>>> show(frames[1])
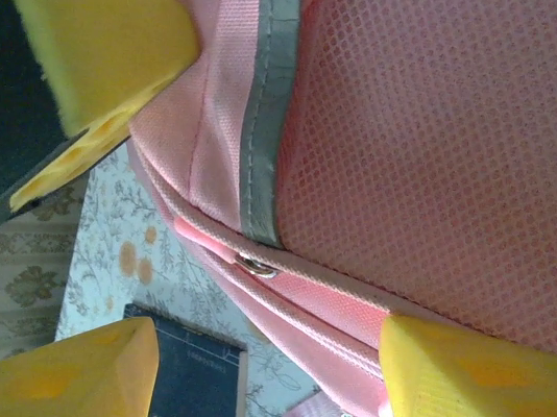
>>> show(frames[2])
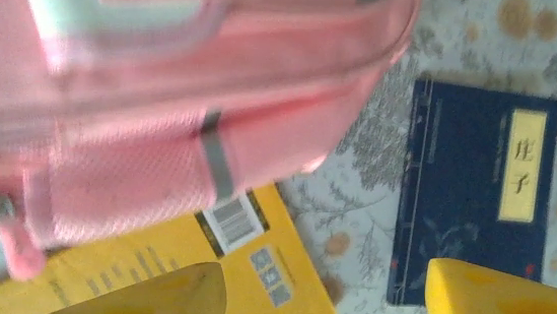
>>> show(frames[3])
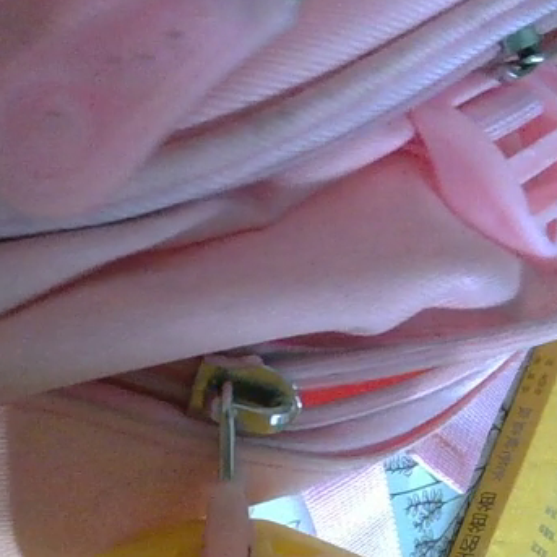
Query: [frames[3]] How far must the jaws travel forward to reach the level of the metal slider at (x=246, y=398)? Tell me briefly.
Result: Approx. 1.8 cm.
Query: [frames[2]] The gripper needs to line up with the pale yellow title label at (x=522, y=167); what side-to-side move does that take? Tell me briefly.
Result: That's 17.0 cm right.
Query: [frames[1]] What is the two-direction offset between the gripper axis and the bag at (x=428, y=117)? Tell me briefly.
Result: 3.1 cm right and 4.9 cm up to line up with the bag at (x=428, y=117).
